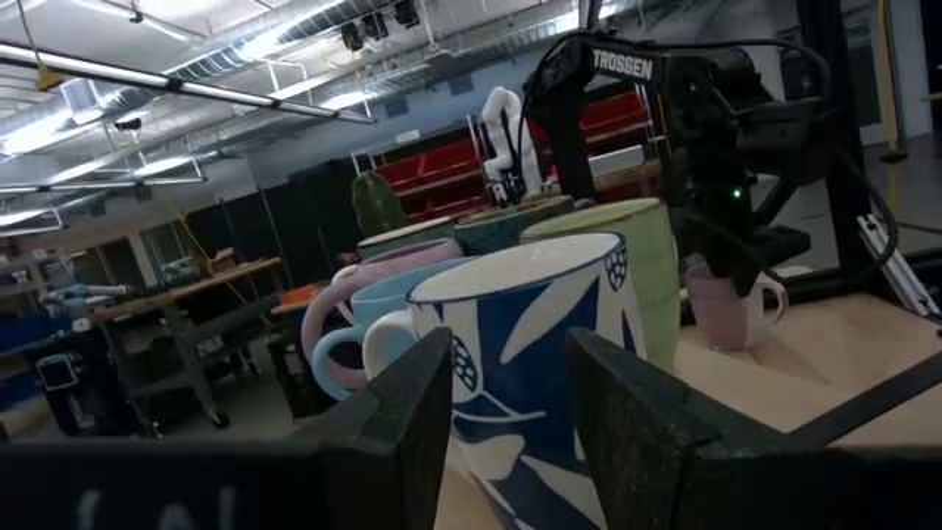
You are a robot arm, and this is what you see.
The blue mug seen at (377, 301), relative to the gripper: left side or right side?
left
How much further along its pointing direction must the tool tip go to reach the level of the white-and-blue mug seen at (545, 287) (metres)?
about 0.035 m
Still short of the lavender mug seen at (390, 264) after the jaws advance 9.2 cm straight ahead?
yes
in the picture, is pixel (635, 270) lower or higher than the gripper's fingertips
higher
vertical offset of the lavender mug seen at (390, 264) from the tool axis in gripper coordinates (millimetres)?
down by 56 mm
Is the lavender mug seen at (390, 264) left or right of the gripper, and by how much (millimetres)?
left by 70 mm
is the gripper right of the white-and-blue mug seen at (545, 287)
no
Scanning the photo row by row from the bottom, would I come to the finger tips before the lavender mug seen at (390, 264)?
yes
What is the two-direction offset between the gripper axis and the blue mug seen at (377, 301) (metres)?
left by 0.061 m, down by 0.045 m
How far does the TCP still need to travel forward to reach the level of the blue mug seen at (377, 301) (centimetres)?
about 13.1 cm
